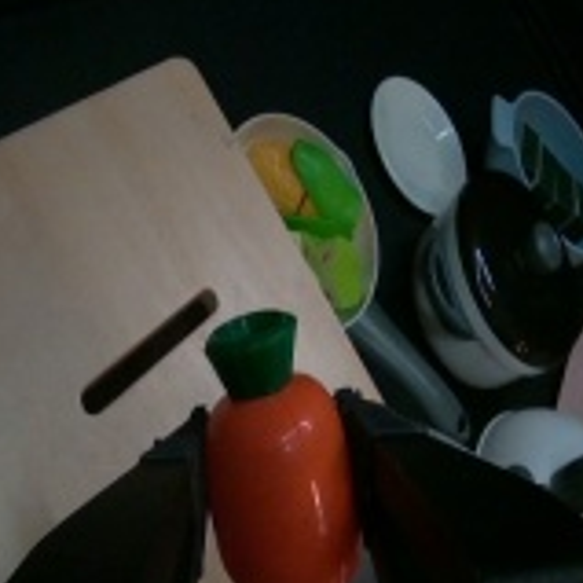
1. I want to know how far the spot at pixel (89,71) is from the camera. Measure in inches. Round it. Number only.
14
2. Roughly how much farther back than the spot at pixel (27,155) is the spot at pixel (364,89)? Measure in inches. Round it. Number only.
12
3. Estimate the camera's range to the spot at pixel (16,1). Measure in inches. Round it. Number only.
14
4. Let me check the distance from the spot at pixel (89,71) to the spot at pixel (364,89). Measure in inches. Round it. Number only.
9
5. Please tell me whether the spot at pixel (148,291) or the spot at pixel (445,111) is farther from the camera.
spot at pixel (445,111)
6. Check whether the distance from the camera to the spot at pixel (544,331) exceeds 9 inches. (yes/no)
yes
